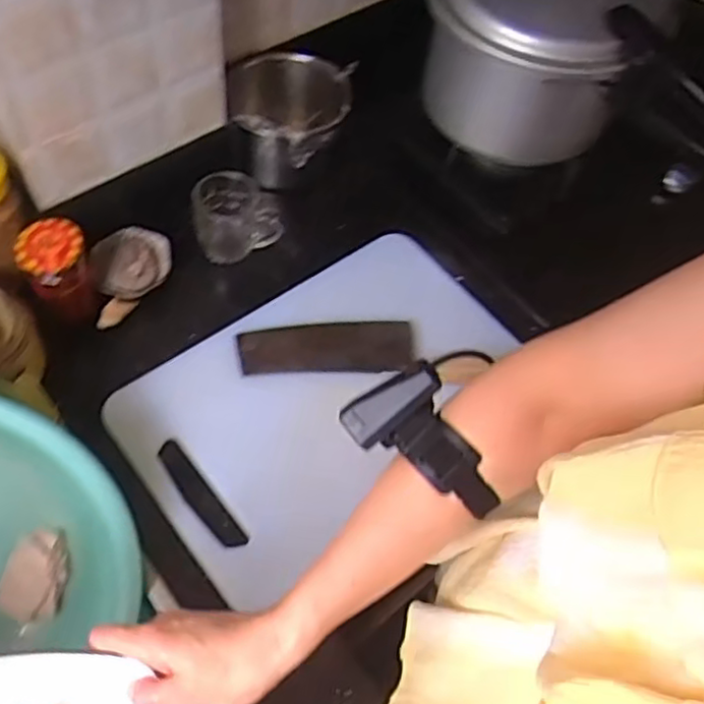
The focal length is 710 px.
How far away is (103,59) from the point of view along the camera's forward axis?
27.39 inches

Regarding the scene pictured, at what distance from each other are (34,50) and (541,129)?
21.53 inches

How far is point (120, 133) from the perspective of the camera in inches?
30.60

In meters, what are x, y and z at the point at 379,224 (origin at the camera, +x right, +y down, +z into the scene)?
(0.036, -0.170, 0.954)

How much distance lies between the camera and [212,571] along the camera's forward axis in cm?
67.0

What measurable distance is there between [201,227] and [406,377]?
1.524 feet

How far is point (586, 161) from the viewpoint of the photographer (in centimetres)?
95.6

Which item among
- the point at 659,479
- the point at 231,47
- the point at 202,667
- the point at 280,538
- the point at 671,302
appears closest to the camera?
the point at 659,479

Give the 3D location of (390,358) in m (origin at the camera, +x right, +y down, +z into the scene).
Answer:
(0.042, 0.008, 0.802)

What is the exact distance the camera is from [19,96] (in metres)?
0.675

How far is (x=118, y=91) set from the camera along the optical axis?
737 mm

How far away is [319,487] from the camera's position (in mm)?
723

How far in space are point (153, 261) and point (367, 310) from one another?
0.855 ft

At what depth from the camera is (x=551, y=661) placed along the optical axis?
1.274ft

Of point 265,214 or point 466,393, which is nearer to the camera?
point 466,393

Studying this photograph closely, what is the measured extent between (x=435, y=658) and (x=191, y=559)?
257 mm

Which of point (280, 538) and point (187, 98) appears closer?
point (280, 538)

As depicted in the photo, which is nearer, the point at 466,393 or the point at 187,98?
the point at 466,393

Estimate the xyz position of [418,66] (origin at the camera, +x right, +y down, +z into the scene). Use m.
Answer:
(0.105, -0.457, 1.156)

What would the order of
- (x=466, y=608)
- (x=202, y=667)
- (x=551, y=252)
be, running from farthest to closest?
(x=551, y=252) → (x=466, y=608) → (x=202, y=667)

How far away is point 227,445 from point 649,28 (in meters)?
0.638

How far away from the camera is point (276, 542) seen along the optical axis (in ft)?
2.262

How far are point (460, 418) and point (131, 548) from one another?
38.5cm
